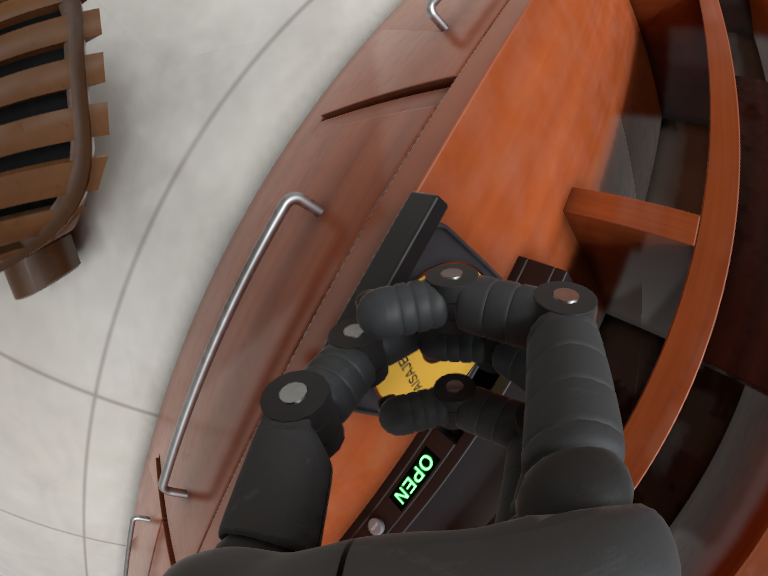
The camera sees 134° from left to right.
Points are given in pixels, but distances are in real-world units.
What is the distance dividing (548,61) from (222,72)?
20.98 inches

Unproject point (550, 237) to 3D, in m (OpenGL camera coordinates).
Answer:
(0.182, 0.055, -0.324)

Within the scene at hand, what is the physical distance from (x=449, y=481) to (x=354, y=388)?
0.746 ft

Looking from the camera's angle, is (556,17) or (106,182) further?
(106,182)

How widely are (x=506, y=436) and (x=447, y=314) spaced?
48 millimetres

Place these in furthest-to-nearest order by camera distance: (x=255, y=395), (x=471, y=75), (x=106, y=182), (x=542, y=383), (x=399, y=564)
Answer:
(x=106, y=182), (x=255, y=395), (x=471, y=75), (x=542, y=383), (x=399, y=564)

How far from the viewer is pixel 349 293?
21.4 centimetres

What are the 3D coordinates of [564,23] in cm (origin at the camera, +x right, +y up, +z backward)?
(20.2, 29.5, -24.2)

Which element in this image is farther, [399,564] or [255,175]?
[255,175]

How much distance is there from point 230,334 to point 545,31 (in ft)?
1.57

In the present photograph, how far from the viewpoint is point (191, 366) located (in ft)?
1.45

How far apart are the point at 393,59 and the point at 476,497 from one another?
1.839 ft

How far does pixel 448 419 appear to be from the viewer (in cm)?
11.3

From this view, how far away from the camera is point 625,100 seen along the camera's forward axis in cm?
37.6

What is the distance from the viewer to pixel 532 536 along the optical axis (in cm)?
2.7

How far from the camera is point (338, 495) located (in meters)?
0.27

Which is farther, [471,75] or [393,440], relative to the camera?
[393,440]

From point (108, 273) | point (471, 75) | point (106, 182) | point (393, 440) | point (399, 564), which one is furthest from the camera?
point (108, 273)

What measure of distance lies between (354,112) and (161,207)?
0.38 m

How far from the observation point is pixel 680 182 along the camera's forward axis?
1.613 ft

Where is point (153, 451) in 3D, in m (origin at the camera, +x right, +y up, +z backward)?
(-0.501, -0.355, -0.528)

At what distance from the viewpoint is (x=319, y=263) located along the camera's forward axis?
26.1 cm

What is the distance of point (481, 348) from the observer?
0.11 meters
